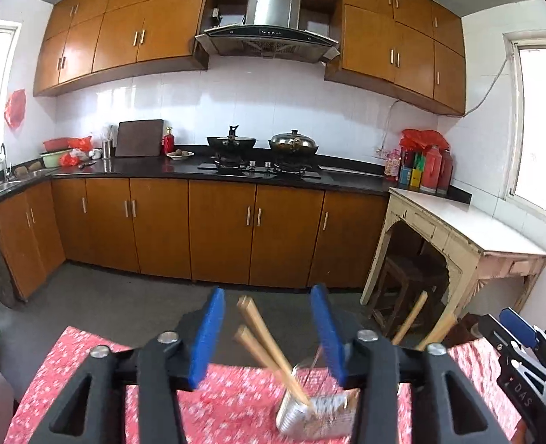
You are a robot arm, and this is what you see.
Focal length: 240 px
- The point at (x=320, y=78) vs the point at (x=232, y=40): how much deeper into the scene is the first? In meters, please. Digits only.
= 0.42
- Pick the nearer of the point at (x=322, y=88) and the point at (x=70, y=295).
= point at (x=70, y=295)
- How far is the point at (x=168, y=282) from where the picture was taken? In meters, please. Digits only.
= 1.49
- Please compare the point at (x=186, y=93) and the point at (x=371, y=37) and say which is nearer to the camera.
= point at (x=371, y=37)
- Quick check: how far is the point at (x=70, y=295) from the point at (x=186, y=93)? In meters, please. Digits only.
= 1.67
